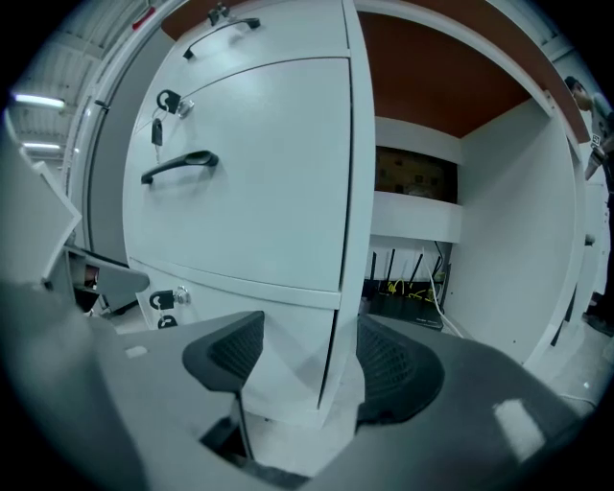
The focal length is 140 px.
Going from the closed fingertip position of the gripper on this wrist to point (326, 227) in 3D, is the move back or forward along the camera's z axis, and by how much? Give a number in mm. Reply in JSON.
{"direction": "back", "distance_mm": 21}

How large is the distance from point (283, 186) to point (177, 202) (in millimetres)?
100

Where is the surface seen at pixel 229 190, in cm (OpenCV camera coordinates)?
(-5.5, -3.6, 9.0)

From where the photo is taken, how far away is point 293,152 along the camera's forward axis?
3.15 inches

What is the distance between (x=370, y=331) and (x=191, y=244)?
148 millimetres

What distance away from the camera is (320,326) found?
94 mm

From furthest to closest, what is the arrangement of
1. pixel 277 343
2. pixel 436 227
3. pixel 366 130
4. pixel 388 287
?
pixel 388 287
pixel 436 227
pixel 277 343
pixel 366 130

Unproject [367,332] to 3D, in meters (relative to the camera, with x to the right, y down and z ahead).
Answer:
(0.035, 0.054, 0.075)

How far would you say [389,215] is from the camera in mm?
450

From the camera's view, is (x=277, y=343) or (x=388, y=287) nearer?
(x=277, y=343)

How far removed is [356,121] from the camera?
71 mm

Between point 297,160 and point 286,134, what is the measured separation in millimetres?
20

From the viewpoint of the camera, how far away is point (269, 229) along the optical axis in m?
0.091

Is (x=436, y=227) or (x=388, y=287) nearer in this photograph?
(x=436, y=227)

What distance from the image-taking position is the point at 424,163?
511 millimetres

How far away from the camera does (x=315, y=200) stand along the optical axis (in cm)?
8.3

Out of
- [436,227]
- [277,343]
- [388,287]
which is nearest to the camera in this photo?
[277,343]

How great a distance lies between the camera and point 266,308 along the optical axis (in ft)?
0.322

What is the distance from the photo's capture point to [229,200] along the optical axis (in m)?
0.091

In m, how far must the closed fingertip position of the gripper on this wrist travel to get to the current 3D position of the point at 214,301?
0.084

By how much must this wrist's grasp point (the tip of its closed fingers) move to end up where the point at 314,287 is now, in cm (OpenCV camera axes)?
(1.0, -2.3, -1.3)

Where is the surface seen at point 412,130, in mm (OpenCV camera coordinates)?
(382, -415, 389)

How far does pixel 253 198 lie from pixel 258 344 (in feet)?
0.327

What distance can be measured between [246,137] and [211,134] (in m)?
0.035

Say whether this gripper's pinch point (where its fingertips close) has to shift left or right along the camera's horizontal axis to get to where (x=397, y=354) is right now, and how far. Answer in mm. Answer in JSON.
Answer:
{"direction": "right", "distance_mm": 48}

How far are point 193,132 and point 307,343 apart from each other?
19.8 centimetres
